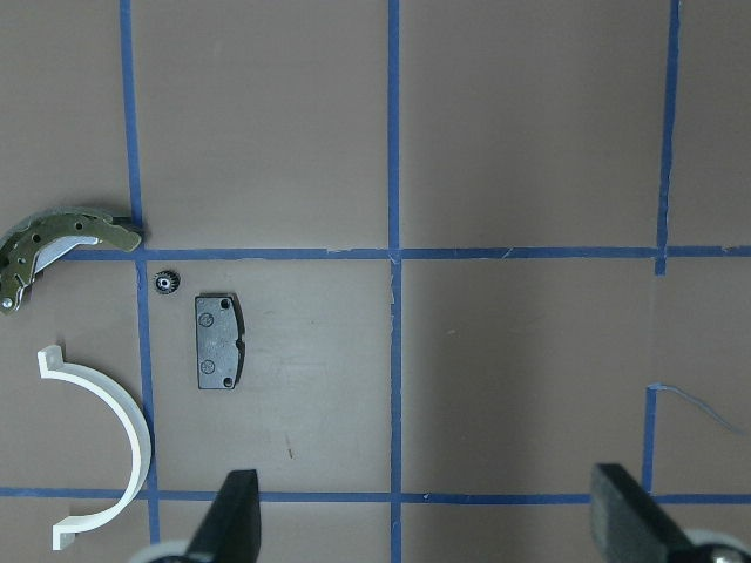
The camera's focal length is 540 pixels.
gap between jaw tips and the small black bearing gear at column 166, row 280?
Estimated at 40.9 cm.
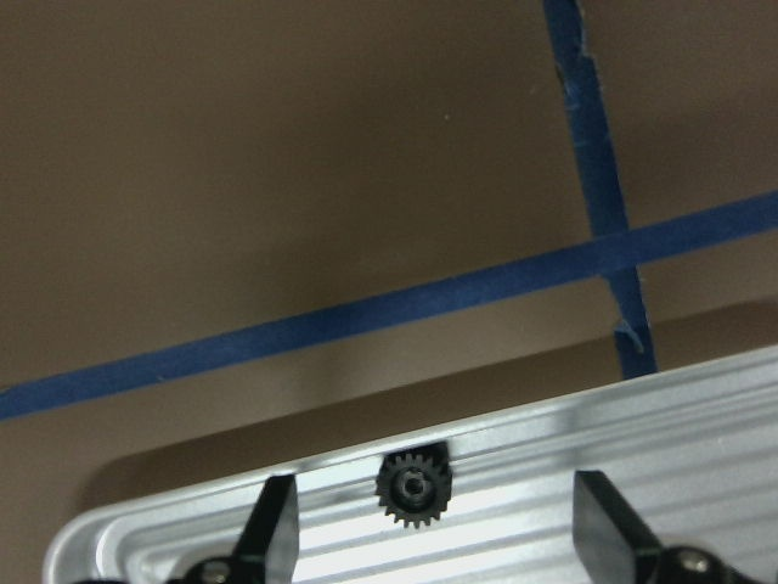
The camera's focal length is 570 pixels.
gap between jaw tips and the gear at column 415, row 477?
Estimated at 0.8 cm.
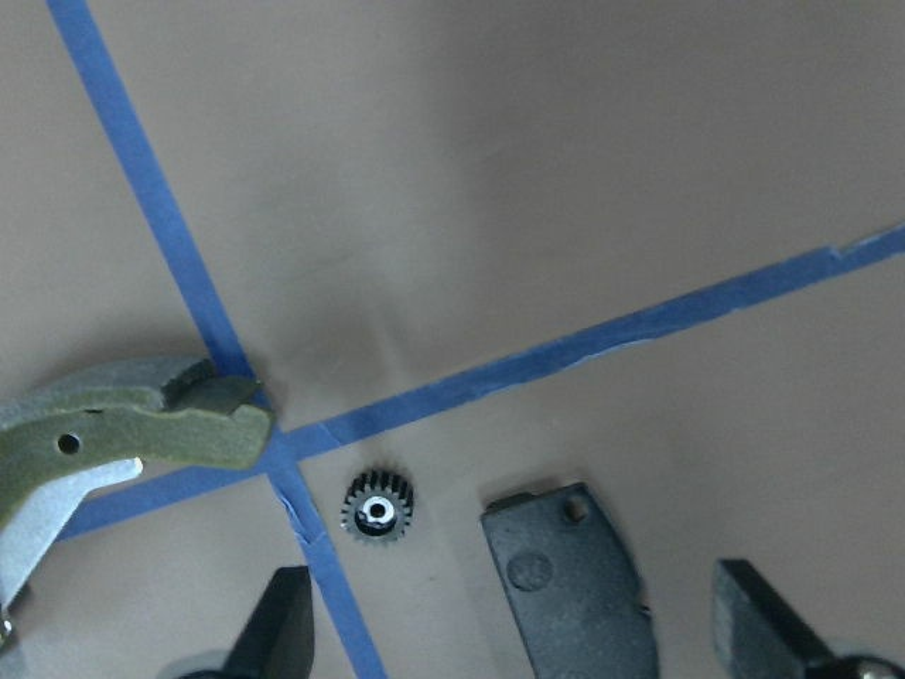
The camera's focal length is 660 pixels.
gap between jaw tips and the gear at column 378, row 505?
Estimated at 5.8 cm.
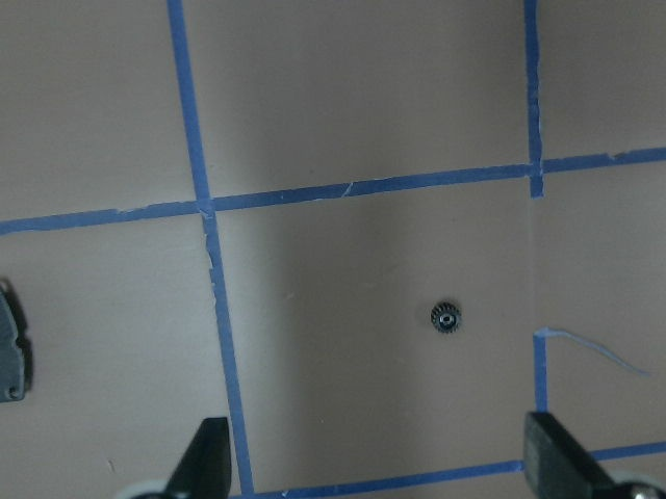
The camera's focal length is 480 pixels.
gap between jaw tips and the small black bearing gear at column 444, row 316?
Estimated at 21.8 cm.
